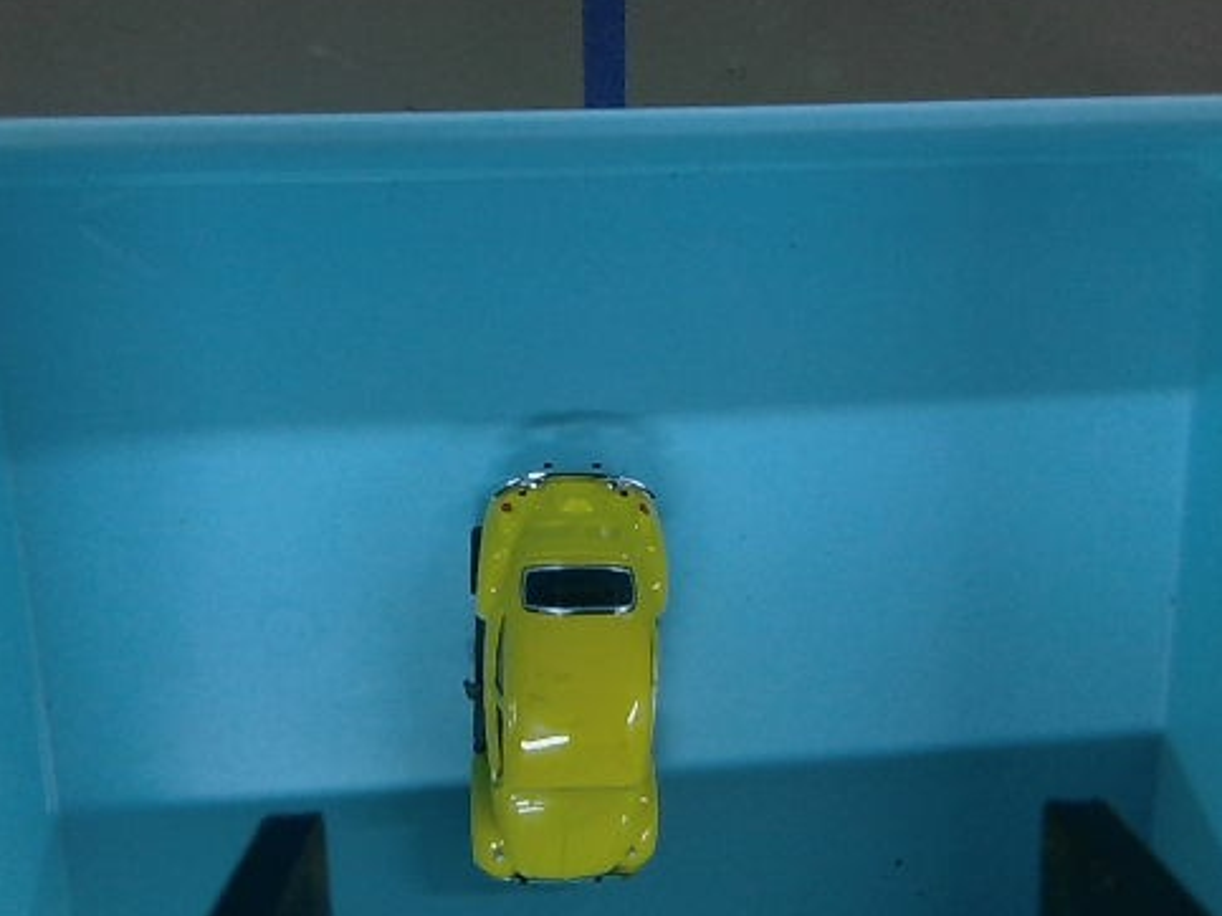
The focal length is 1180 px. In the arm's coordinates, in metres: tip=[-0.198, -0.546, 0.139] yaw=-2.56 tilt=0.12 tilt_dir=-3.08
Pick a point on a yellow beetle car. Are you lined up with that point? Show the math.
Yellow beetle car: at (570, 563)
Spot straight below the gripper: (594, 587)
Offset right in the image ≈ -0.005 m
Offset up in the image ≈ 0.006 m
Image right, in the arm's axes = (cos(yaw), sin(yaw)) = (cos(-2.56), sin(-2.56)) = (-0.836, -0.549)
Image up, in the arm's axes = (-sin(yaw), cos(yaw)) = (0.549, -0.836)
Move = offset right × image right + offset up × image up = -0.005 × (-0.836, -0.549) + 0.006 × (0.549, -0.836) = (0.007, -0.002) m
Goal = tip + move = (-0.198, -0.546) + (0.007, -0.002) = (-0.191, -0.548) m
Length of the move = √(0.007² + (-0.002)²) = 0.007 m
Lined up (within 0.02 m)? 0.007 < 0.02, so yes
